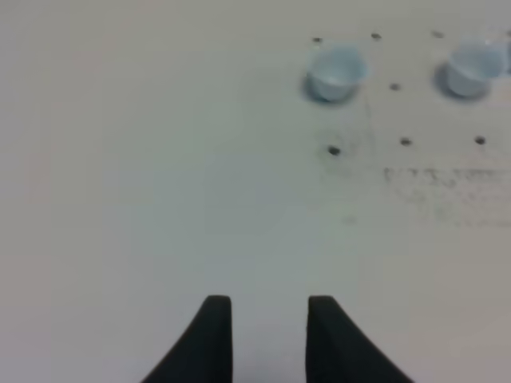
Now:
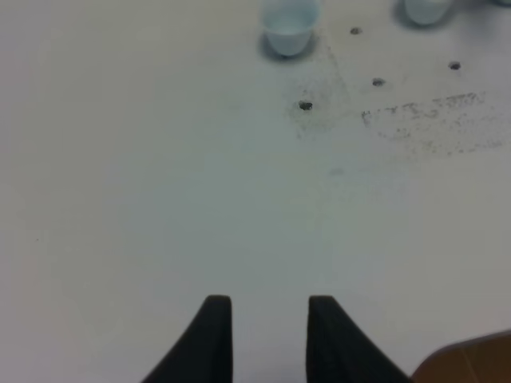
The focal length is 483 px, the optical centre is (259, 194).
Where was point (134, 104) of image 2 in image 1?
[177, 116]
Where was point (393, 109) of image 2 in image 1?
[414, 171]
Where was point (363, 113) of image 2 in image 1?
[386, 169]
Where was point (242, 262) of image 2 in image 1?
[250, 289]
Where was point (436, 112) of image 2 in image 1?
[454, 182]
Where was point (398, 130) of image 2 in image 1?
[415, 192]
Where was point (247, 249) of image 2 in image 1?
[257, 277]
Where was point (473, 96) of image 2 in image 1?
[492, 174]
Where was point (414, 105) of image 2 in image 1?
[435, 171]
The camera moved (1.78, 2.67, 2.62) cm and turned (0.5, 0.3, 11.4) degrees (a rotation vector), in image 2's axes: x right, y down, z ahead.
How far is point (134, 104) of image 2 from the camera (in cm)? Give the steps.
In image 1: (177, 116)
Lens distortion: small
Corrected for the turn = (177, 116) rotated by (-0.5, -0.3, -11.4) degrees = (161, 138)
Disparity in y = 138 − 104 = 34 px
Pixels from centre = 138 − 194 = -56 px
Depth = (focal length × move down − pixels from centre × move ahead) ÷ disparity = (483 × 2.67 − (-56) × 2.62) ÷ 34 = (1289.61 − (-146.72)) ÷ 34 = 1436.33 ÷ 34 = 42.2 cm
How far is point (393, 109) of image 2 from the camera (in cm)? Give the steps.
In image 1: (414, 171)
Lens distortion: small
Corrected for the turn = (414, 171) rotated by (-0.5, -0.3, -11.4) degrees = (404, 145)
Disparity in y = 145 − 109 = 36 px
Pixels from centre = 145 − 194 = -49 px
Depth = (focal length × move down − pixels from centre × move ahead) ÷ disparity = (483 × 2.67 − (-49) × 2.62) ÷ 36 = (1289.61 − (-128.38)) ÷ 36 = 1417.99 ÷ 36 = 39.4 cm
